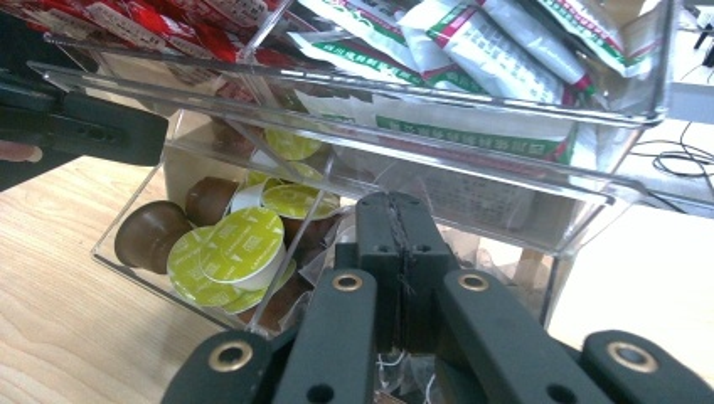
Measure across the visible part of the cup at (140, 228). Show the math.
True size ≈ 3.8 cm
Edges: (124, 218), (172, 247)
Size in pixels = √((172 − 124)² + (247 − 218)²) = 56 px
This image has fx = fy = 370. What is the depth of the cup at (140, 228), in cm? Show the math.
Depth = focal length × true size / size in pixels = 370 × 3.8 / 56 = 25.1 cm
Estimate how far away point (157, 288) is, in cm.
20.9
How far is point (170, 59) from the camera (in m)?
0.14
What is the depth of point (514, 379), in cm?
4.8
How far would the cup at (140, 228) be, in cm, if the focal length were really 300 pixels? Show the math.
Depth = focal length × true size / size in pixels = 300 × 3.8 / 56 = 20.4 cm
